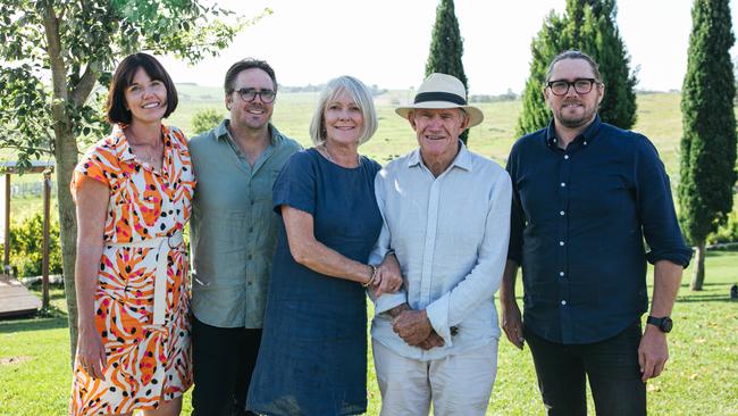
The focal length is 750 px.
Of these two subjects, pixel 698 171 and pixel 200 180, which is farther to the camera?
pixel 698 171

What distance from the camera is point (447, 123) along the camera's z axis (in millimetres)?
3670

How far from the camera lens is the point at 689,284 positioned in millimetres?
20766

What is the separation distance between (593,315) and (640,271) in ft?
1.15

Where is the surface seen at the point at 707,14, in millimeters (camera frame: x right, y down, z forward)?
(8442, -4822, 18734)

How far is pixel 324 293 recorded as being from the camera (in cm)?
356

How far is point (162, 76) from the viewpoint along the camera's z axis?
371cm

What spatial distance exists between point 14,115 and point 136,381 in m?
2.77

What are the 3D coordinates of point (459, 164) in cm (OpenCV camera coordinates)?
(44, -21, 364)

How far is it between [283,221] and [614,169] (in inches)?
64.8

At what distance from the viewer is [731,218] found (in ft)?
106

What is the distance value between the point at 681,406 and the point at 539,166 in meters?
3.63

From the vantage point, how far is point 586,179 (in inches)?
147

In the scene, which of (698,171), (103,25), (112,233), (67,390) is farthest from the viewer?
(698,171)

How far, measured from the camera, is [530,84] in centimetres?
1834

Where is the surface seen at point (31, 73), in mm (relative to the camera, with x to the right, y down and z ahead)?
(-2484, -989, 5531)

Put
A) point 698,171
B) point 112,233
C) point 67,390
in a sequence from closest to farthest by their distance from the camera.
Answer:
point 112,233, point 67,390, point 698,171

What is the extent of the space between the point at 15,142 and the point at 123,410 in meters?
3.01

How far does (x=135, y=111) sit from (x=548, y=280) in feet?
7.28

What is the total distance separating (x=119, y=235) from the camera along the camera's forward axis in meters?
3.55

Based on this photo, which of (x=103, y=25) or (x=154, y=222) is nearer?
(x=154, y=222)

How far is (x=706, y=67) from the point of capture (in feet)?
61.9

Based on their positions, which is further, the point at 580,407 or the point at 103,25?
the point at 103,25
